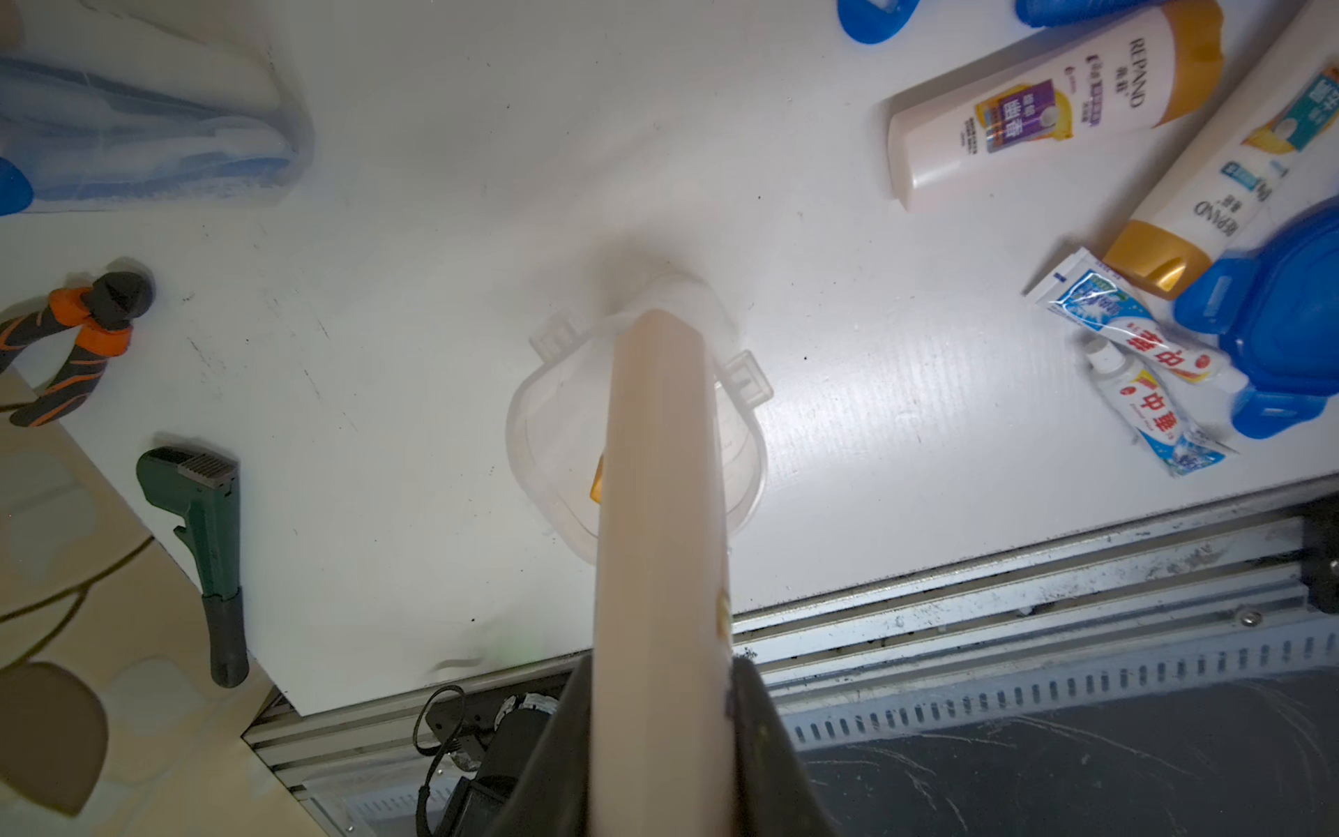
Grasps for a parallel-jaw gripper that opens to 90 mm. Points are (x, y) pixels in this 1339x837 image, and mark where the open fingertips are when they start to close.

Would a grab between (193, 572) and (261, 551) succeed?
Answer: Yes

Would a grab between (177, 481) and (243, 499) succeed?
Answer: No

